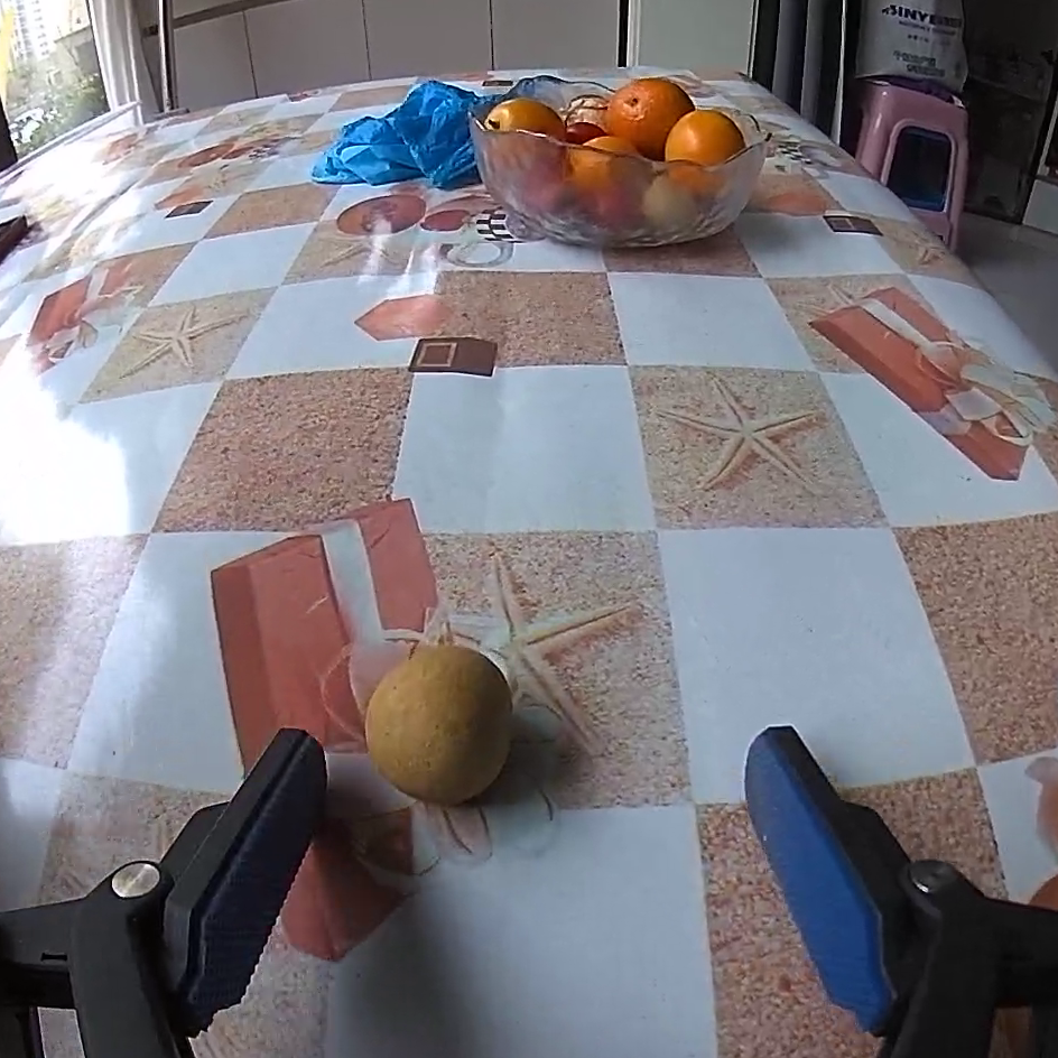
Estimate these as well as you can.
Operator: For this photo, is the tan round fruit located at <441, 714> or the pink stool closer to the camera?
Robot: the tan round fruit
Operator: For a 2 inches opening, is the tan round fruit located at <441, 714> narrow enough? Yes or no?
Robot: yes
